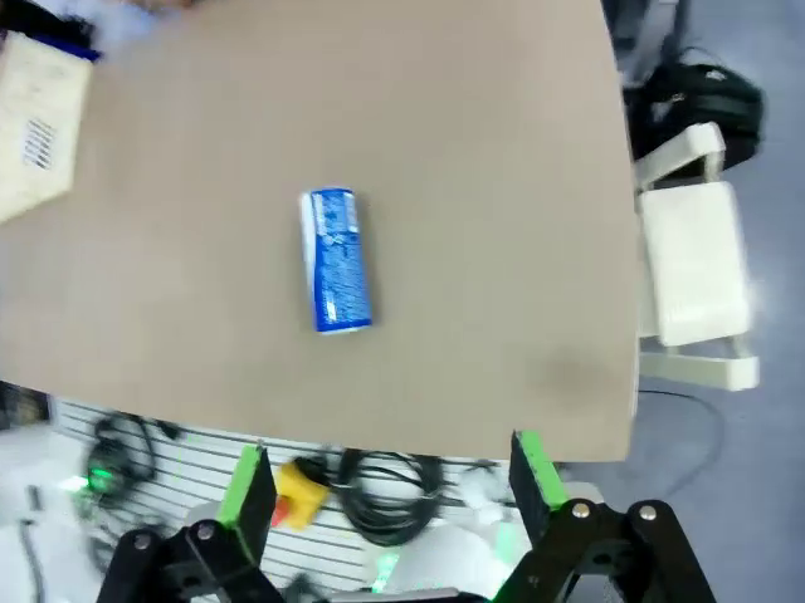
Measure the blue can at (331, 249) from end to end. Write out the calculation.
Real size ≈ 12.8 cm
Endpoints: (323, 188), (344, 331)
Apparent size = √((344 − 323)² + (331 − 188)²) = 145 px
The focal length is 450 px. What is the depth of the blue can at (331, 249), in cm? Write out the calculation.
Depth = focal length × real size / apparent size = 450 × 12.8 / 145 = 39.7 cm
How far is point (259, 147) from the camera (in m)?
0.471
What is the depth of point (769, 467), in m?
1.018
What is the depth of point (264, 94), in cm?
46.9
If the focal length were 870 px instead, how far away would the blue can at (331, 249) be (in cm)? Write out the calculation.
Depth = focal length × real size / apparent size = 870 × 12.8 / 145 = 76.8 cm
